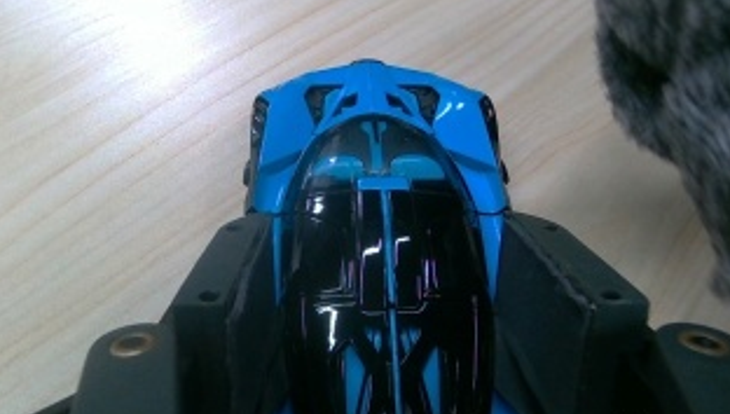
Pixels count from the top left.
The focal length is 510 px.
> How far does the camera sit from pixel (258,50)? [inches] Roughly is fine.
7 inches
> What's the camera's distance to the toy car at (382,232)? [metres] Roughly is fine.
0.09 metres
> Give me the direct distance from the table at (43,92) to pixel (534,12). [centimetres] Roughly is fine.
18 centimetres
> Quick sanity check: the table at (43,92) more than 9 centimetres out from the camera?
yes
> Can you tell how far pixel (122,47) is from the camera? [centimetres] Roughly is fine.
18 centimetres
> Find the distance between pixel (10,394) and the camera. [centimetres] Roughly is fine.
12 centimetres
